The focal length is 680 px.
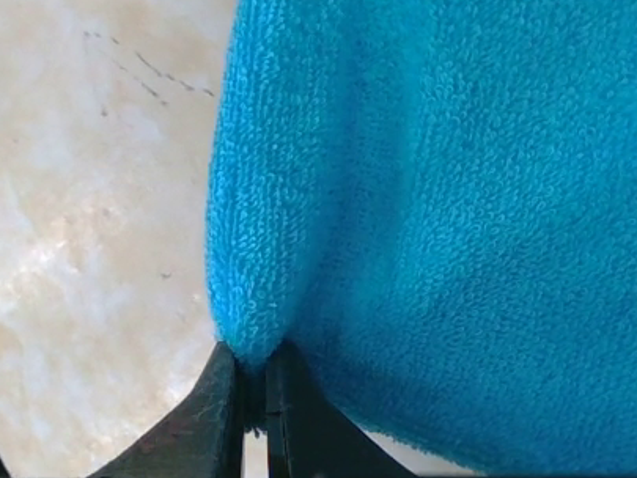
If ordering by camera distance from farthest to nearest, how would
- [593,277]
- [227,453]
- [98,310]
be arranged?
[98,310]
[593,277]
[227,453]

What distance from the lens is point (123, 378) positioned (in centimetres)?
20.0

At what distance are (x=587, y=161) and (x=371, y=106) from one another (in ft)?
0.13

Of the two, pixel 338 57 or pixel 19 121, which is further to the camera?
pixel 19 121

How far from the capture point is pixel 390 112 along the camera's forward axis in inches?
5.06

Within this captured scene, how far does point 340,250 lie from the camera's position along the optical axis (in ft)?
0.43

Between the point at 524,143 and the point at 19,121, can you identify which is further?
the point at 19,121

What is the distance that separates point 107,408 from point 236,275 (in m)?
0.10

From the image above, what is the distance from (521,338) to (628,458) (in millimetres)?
29

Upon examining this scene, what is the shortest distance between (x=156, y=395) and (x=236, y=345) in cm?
7.7

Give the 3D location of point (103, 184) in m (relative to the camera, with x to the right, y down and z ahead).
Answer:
(-0.061, -0.015, 0.191)

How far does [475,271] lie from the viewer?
0.13 meters

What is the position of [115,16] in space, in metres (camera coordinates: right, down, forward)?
(-0.054, -0.059, 0.179)

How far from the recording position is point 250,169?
0.401 ft

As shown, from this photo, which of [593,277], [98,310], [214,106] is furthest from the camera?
[98,310]

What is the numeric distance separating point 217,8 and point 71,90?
0.178 feet

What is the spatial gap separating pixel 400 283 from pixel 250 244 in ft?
0.10

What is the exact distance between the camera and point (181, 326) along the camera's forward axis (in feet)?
0.61

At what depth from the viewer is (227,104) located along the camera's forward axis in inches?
4.88

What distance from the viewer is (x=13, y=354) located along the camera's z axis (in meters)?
0.22

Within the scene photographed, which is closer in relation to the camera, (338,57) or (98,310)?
(338,57)

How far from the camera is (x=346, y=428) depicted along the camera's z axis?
0.09m

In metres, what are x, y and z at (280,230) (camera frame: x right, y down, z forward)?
(-0.007, -0.002, 0.124)
